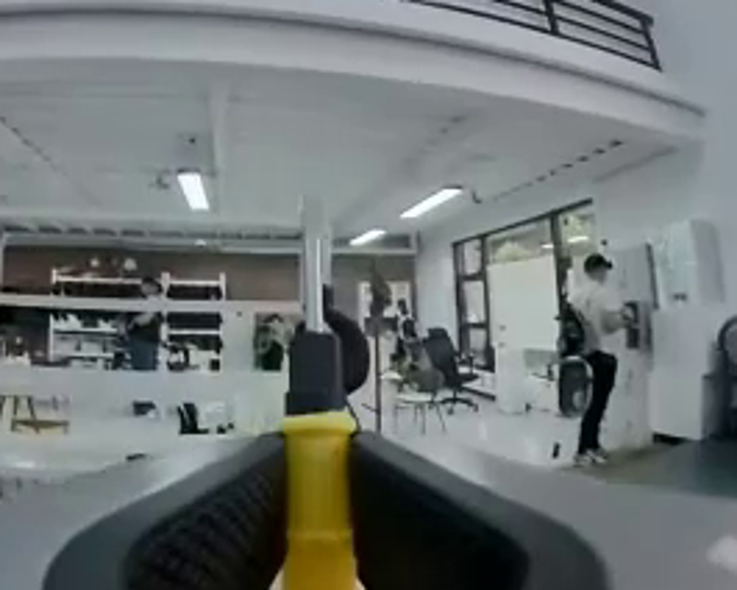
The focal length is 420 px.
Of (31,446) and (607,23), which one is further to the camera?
(607,23)

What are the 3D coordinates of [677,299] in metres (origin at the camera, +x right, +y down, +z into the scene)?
(2.599, 0.104, 3.192)

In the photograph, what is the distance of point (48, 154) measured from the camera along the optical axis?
3.29 m

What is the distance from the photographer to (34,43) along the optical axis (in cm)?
149.1

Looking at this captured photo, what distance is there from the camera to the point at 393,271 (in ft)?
25.10

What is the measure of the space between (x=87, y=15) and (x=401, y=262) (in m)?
6.54

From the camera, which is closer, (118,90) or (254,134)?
(118,90)

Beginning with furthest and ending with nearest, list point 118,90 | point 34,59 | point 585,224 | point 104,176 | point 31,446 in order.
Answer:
point 585,224, point 104,176, point 118,90, point 31,446, point 34,59

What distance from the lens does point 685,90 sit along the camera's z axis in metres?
2.99

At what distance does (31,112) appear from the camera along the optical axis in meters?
2.49

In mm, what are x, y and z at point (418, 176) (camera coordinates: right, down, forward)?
(581, -1325, 4594)

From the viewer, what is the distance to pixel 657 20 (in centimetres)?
328.0

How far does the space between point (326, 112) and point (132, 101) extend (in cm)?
151.4

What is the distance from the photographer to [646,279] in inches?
137.40

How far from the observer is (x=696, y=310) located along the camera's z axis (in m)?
3.01

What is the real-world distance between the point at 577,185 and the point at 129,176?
525.8cm

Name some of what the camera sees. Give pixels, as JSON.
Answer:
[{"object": "yellow handle", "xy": [318, 585]}]

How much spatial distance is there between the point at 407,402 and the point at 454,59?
362.6 cm
